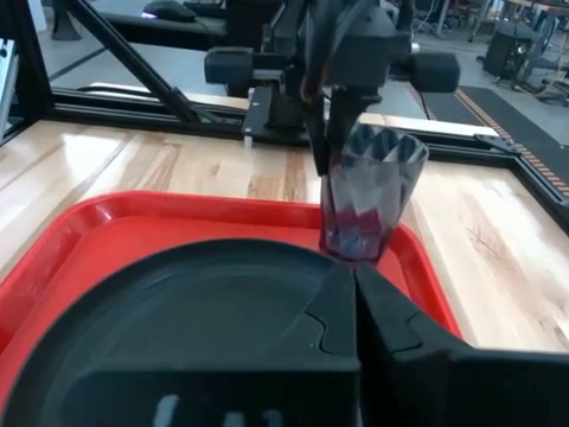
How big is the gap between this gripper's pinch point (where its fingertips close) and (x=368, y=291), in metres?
0.025

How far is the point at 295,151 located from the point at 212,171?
13.1cm

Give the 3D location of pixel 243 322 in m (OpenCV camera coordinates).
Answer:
(-0.031, 0.085, 0.303)

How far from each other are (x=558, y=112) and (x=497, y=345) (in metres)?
4.053

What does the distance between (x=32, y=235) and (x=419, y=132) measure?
553 mm

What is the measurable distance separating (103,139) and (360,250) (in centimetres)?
40.4

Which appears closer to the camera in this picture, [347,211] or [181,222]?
[347,211]

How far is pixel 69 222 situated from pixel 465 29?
5.594m

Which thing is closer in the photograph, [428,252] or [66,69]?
[428,252]

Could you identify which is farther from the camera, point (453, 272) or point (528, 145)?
point (528, 145)

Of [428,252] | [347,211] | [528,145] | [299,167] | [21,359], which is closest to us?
[21,359]

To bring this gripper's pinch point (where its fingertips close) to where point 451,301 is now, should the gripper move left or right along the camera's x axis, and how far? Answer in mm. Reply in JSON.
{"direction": "right", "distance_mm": 136}

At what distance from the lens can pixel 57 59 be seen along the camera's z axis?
9.969 feet

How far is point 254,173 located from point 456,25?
5353 mm

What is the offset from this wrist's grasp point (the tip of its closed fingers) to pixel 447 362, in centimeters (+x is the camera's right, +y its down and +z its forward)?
(0.2, -0.2, -6.4)

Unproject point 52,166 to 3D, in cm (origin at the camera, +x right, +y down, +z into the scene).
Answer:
(-28.3, -5.7, 48.6)

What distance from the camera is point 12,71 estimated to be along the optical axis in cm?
52.1

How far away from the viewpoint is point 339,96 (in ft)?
0.969

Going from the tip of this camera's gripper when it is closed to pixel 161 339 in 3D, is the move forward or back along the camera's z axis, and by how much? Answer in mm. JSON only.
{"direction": "forward", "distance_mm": 176}

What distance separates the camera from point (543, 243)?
42.7 cm

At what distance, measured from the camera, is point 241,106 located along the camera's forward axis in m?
0.681

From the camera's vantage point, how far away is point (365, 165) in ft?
1.003

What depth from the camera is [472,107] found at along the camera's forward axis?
10.932ft

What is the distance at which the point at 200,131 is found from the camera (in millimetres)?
580

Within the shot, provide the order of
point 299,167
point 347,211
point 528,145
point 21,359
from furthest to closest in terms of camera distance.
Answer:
point 528,145 > point 299,167 > point 347,211 > point 21,359

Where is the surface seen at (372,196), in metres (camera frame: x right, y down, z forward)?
(0.074, -0.014, 0.319)

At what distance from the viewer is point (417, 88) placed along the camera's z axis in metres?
0.283
